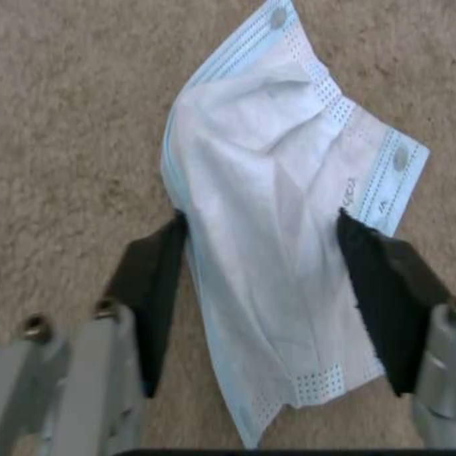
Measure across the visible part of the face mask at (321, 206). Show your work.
True span ≈ 9.6 cm
Edge pixels: (189, 242), (415, 182)
Span in pixels = √((415 - 189)² + (242 - 182)²) = 234 px
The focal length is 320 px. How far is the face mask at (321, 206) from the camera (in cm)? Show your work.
Distance = focal length · true span / span in pixels = 320 · 9.6 / 234 = 13.1 cm
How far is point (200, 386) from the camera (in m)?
0.124
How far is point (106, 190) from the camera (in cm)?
12.8
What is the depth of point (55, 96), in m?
0.131
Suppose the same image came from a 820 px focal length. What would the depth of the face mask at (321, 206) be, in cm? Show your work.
Distance = focal length · true span / span in pixels = 820 · 9.6 / 234 = 33.6 cm
